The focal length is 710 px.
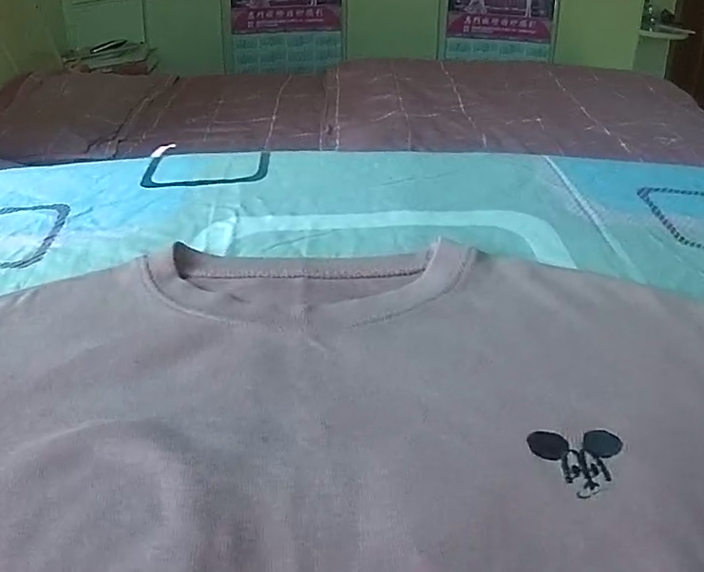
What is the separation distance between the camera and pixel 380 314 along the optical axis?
0.397 m

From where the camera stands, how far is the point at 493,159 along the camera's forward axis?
616mm

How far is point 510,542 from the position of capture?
26.0 centimetres

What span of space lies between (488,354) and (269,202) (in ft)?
0.770

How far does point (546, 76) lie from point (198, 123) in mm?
928

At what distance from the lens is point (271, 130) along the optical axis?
1555 millimetres

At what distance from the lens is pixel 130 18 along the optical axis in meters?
2.340

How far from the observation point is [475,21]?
2.397 m

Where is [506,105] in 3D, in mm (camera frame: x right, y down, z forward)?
(343, -418, 1555)

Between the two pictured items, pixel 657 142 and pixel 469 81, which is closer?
pixel 657 142

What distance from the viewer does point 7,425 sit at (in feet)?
1.038

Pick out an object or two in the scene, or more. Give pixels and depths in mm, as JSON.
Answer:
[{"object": "pink long-sleeved shirt", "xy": [309, 462], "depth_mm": 300}]

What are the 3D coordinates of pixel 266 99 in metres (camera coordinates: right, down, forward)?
(-0.218, -0.481, 1.764)

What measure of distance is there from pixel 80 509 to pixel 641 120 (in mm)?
1514

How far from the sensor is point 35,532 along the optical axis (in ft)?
0.852

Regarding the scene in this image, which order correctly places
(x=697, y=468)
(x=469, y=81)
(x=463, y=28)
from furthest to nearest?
(x=463, y=28) > (x=469, y=81) > (x=697, y=468)

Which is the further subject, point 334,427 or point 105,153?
point 105,153

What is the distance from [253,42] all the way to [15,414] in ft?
7.532
